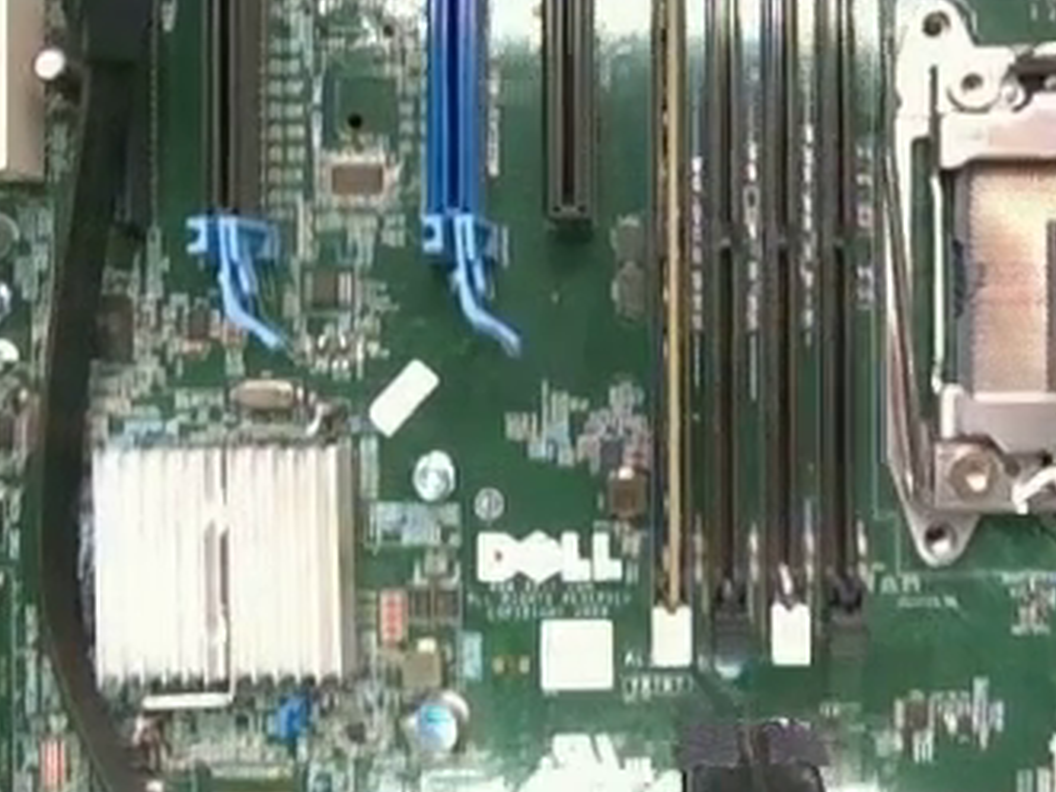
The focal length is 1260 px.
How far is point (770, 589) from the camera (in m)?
0.226
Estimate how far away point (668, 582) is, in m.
0.226
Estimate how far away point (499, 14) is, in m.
0.232
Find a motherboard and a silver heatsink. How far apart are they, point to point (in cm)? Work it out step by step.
Motherboard: at (764, 231), depth ≈ 22.9 cm
Silver heatsink: at (224, 570), depth ≈ 22.4 cm
Difference in the image plane ≈ 11.4 cm
Depth difference = 22.9 − 22.4 = 0.5 cm
Distance = √(difference in the image plane² + depth difference²) = √(11.4² + 0.5²) = 11.4 cm
